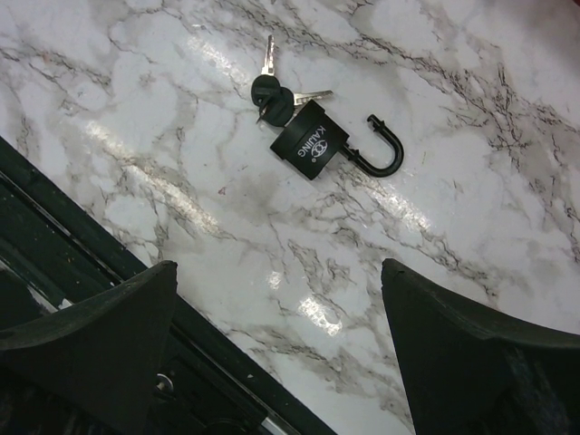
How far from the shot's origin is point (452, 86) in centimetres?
32.2

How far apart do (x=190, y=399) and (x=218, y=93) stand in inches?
11.99

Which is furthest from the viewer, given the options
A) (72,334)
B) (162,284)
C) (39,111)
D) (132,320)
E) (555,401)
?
(39,111)

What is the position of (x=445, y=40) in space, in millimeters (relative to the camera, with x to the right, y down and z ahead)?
(139, -162, 319)

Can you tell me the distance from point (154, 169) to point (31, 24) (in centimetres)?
18.7

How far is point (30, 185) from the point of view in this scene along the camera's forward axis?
1.190 ft

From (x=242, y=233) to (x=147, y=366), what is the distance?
23.3cm

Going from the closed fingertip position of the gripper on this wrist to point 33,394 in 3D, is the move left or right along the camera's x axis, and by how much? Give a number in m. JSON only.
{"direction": "left", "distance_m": 0.043}

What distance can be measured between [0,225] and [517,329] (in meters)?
0.456

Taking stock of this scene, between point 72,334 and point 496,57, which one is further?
point 496,57

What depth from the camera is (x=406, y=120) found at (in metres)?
0.327

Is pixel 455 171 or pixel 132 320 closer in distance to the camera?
pixel 132 320

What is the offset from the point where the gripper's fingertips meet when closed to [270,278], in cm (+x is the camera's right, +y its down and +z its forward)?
(-1.5, 3.8, 19.9)

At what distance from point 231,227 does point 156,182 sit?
0.087m

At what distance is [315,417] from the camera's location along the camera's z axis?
1.171 feet

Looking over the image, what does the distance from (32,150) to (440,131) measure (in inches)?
15.82

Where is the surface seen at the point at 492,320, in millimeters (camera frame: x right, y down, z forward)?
(46, 23, 81)

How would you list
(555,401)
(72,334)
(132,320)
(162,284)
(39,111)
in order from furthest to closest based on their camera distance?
(39,111), (162,284), (132,320), (72,334), (555,401)

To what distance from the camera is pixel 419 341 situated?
10.4 centimetres

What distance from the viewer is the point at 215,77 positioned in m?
0.337

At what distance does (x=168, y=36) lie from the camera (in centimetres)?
33.7

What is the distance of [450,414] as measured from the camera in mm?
84

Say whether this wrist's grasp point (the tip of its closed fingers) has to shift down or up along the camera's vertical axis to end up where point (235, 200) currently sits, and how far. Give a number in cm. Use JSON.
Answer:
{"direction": "up", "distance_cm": 3.8}

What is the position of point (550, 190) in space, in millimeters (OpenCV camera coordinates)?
(236, -26, 322)

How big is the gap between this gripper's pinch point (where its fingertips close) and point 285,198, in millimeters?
196

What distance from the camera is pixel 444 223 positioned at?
33.2 cm
